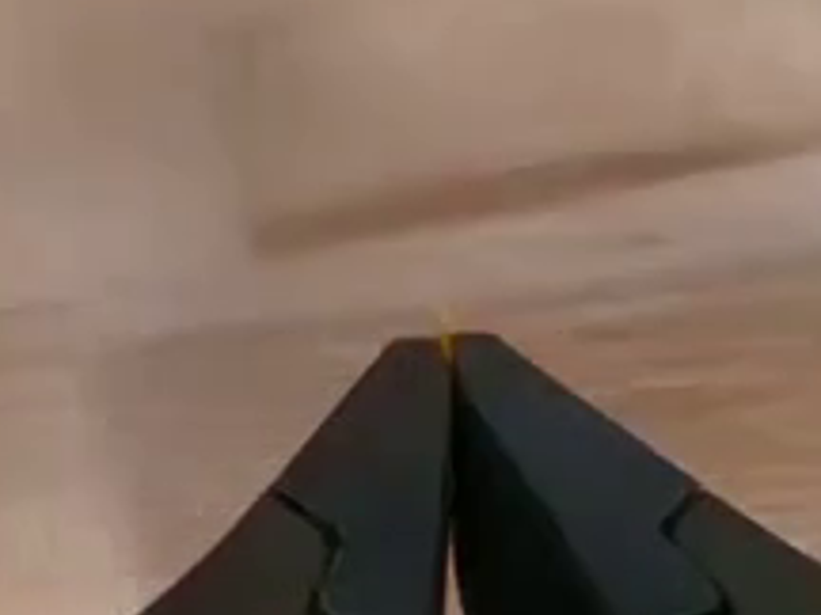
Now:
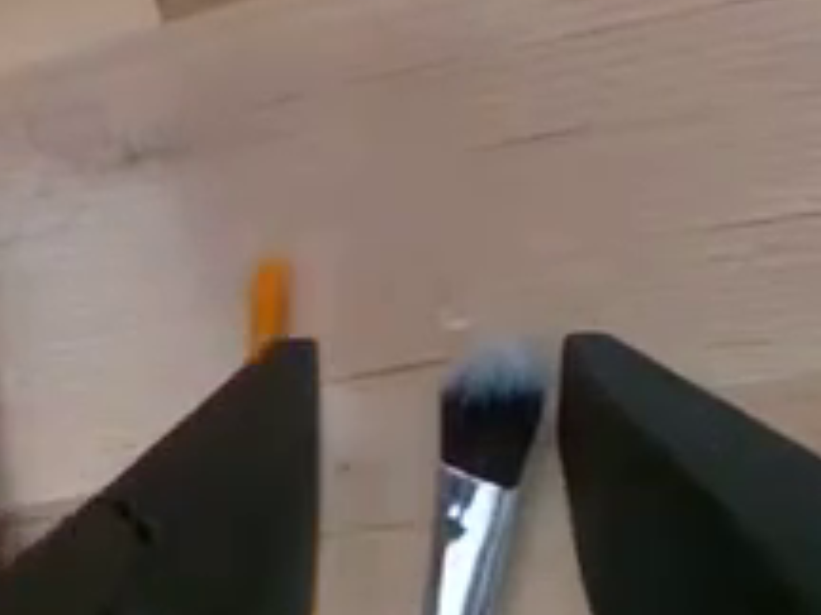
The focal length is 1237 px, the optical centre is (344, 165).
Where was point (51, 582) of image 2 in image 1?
on the gripper
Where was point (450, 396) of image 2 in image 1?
out of view
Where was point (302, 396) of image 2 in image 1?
on the gripper
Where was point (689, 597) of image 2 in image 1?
on the gripper
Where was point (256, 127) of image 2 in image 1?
out of view
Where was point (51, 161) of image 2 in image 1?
out of view
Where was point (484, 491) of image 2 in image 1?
out of view
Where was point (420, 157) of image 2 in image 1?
out of view
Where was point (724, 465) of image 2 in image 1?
on the gripper
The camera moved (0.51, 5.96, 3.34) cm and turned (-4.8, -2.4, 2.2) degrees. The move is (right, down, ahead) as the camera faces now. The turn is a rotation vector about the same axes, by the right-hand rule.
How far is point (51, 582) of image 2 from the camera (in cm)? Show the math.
In image 1: it moves with the camera, so can't triangulate
Depth by eye ~ 6.3 cm
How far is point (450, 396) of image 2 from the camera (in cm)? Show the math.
In image 1: out of view, so can't triangulate
Depth by eye ~ 11.5 cm
